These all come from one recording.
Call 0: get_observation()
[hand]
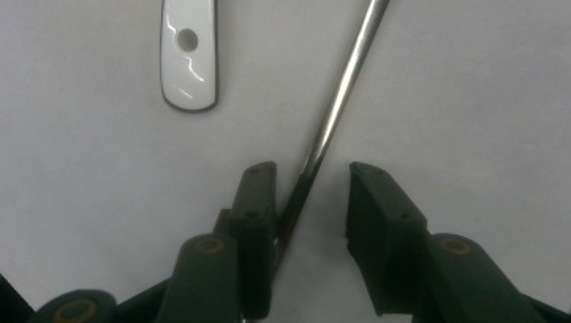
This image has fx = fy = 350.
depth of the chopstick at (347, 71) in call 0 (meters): 0.107
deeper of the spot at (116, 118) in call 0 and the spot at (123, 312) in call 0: spot at (116, 118) in call 0
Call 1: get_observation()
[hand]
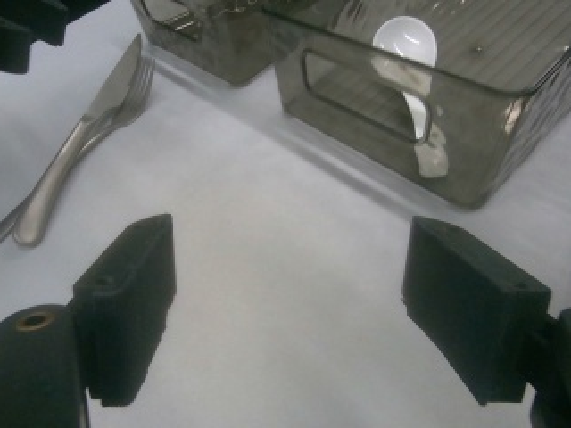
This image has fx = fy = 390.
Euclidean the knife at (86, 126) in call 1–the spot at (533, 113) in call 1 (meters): 0.290
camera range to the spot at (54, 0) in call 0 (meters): 0.107
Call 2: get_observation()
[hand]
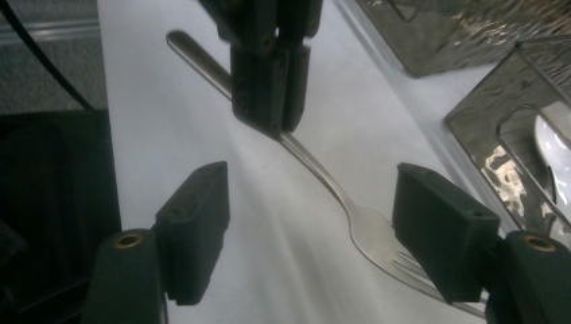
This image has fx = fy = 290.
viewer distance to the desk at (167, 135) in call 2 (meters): 0.192
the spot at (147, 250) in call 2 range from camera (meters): 0.060
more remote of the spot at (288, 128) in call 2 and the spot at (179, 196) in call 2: spot at (288, 128) in call 2
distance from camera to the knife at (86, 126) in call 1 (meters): 0.294
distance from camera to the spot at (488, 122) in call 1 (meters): 0.168
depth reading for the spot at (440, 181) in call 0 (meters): 0.110
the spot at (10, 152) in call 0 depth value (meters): 0.112
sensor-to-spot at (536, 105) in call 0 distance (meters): 0.107
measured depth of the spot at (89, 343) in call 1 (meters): 0.064
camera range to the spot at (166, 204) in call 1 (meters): 0.249
